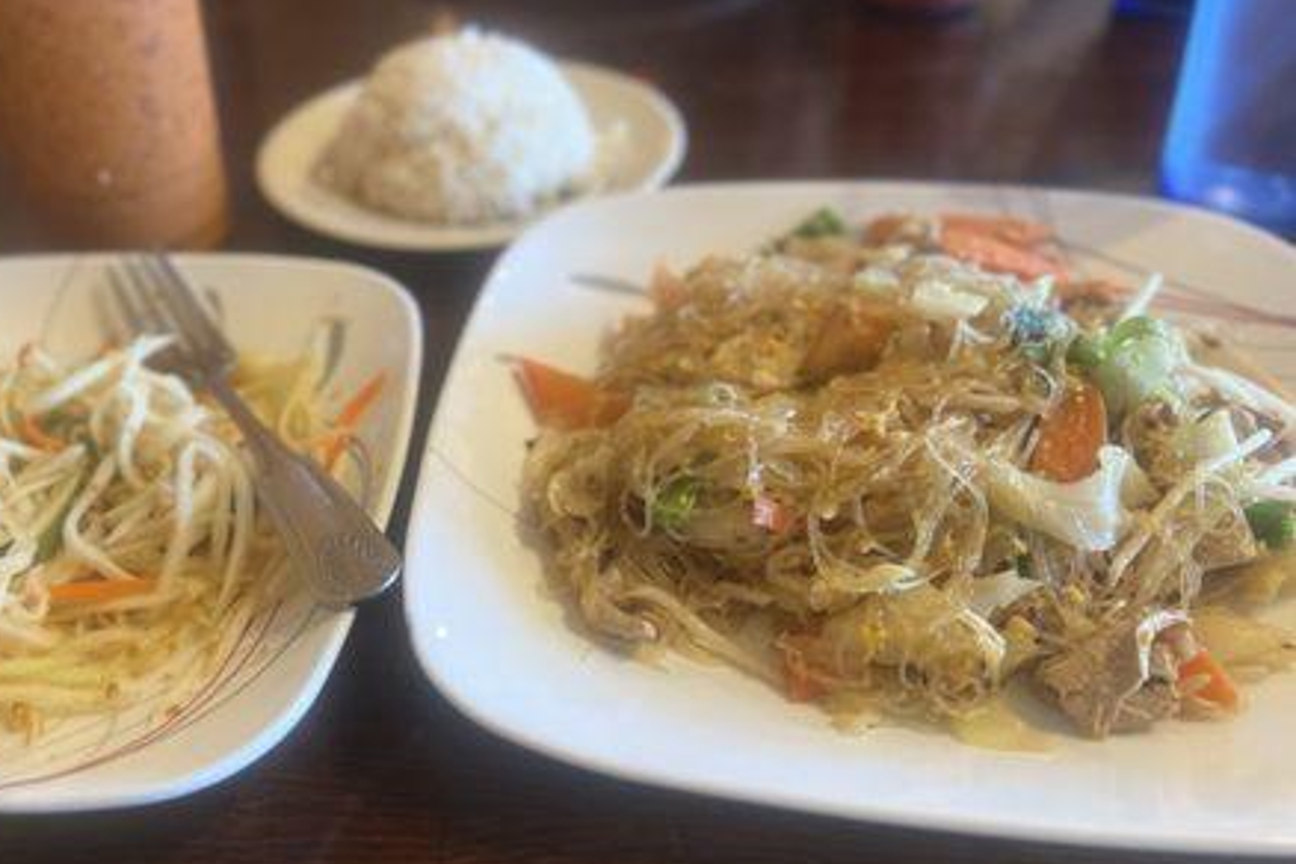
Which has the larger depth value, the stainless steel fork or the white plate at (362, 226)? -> The white plate is more distant.
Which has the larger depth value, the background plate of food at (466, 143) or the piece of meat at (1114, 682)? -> The background plate of food is more distant.
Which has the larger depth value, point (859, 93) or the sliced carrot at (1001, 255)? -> Point (859, 93) is more distant.
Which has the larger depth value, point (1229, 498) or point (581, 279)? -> Point (581, 279) is more distant.
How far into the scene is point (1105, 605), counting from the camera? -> About 17.1 inches.
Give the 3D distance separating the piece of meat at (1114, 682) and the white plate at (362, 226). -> Around 13.3 inches, point to point.
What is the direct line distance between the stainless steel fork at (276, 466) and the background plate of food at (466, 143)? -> About 8.3 inches, straight-line.
